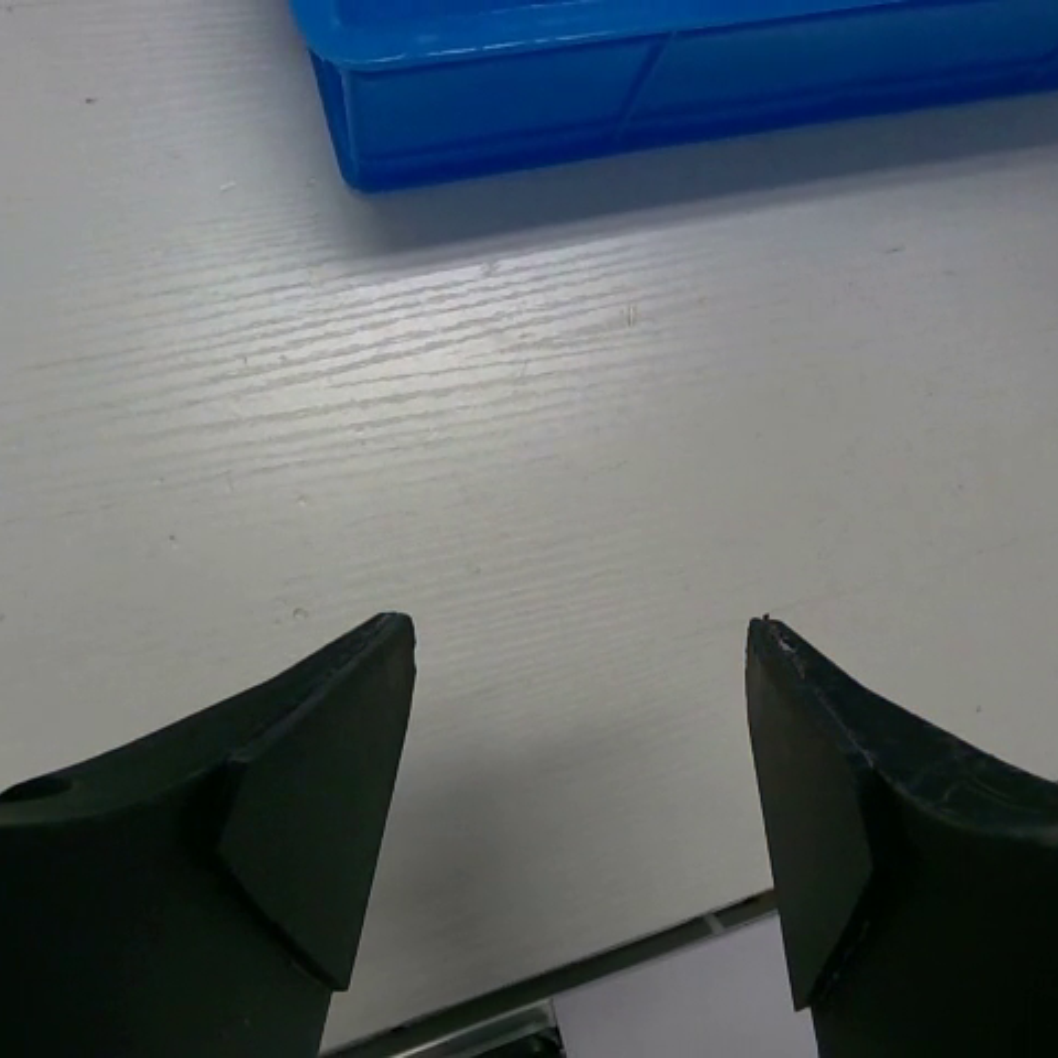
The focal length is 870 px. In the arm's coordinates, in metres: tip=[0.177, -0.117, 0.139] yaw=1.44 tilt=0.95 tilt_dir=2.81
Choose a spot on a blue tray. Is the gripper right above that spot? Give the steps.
Blue tray: at (439, 89)
Where the gripper would land: (481, 605)
Offset right in the image ≈ -0.019 m
Offset up in the image ≈ 0.133 m
Image right, in the arm's axes = (cos(yaw), sin(yaw)) = (cos(1.44), sin(1.44)) = (0.130, 0.991)
Image up, in the arm's axes = (-sin(yaw), cos(yaw)) = (-0.991, 0.130)
Move = offset right × image right + offset up × image up = -0.019 × (0.130, 0.991) + 0.133 × (-0.991, 0.130) = (-0.134, -0.002) m
Goal = tip + move = (0.177, -0.117) + (-0.134, -0.002) = (0.043, -0.119) m
Distance to move = √((-0.134)² + (-0.002)²) = 0.134 m
Lined up (within 0.02 m)? 0.134 ≥ 0.02, so no
